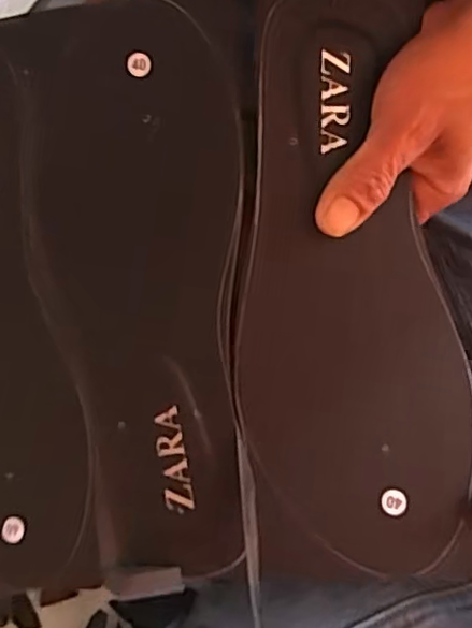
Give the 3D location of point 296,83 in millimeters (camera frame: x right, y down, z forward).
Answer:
(26, -101, 271)

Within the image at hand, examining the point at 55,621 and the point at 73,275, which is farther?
the point at 55,621

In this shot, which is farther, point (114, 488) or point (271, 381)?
point (114, 488)

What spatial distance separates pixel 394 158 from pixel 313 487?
146mm

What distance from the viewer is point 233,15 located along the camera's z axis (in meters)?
0.265

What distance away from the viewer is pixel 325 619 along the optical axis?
33.2 cm

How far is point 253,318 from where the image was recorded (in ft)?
0.949

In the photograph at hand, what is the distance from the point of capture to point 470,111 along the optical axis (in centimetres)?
25.0

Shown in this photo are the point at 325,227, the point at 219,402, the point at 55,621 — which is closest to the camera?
the point at 325,227

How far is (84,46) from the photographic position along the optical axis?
0.924 feet

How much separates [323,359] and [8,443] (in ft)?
0.494

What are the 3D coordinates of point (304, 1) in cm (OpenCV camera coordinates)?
(2.9, -13.6, 26.3)

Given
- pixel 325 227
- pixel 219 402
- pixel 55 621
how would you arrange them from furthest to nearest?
pixel 55 621 → pixel 219 402 → pixel 325 227

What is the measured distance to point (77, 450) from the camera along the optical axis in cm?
32.4

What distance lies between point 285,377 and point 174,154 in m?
0.109

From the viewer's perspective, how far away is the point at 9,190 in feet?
1.005

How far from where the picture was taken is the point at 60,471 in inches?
12.89

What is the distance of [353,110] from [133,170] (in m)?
0.101

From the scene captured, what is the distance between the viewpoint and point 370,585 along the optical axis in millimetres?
322

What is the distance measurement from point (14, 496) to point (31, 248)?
11.5 centimetres

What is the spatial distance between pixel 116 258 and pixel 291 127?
0.322 feet

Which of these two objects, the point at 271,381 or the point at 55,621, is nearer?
the point at 271,381

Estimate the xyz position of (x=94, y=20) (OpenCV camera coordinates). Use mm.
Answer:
(-63, -130, 278)
